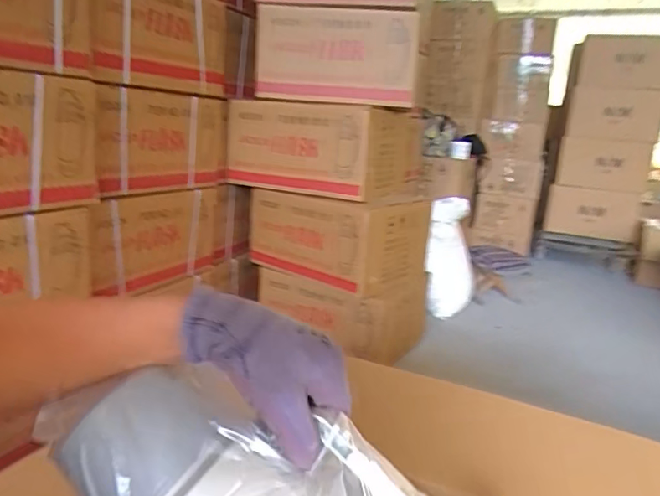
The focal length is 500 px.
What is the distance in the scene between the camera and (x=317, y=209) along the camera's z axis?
4.905 ft

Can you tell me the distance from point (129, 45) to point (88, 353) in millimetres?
983

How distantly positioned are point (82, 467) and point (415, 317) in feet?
5.423

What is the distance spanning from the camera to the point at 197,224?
1503mm

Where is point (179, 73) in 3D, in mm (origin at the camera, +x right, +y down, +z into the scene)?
(-373, -435, 1248)

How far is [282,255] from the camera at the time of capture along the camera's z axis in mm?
1632

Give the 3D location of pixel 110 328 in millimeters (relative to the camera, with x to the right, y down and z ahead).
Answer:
(-146, 53, 341)

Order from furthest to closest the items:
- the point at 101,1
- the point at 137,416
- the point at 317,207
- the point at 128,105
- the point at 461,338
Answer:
the point at 461,338 > the point at 317,207 > the point at 128,105 > the point at 101,1 > the point at 137,416

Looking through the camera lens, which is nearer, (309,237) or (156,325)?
(156,325)

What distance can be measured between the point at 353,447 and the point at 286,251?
1307 mm

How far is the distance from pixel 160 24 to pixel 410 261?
99.0 centimetres

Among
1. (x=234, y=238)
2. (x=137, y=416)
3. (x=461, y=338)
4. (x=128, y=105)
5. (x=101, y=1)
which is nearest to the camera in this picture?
(x=137, y=416)

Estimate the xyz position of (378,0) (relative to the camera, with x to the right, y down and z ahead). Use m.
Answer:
(0.117, -0.596, 1.190)

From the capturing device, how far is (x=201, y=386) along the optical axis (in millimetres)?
356

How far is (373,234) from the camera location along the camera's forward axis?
1.459 m

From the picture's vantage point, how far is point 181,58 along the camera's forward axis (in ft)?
4.007

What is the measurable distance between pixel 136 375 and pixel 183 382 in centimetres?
3.1

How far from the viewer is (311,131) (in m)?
1.394

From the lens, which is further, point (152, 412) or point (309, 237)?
point (309, 237)

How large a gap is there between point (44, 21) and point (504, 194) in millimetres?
2220

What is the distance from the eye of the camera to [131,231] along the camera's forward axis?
4.345 feet

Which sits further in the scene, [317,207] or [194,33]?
[317,207]

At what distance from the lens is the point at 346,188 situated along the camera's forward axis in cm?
144.2
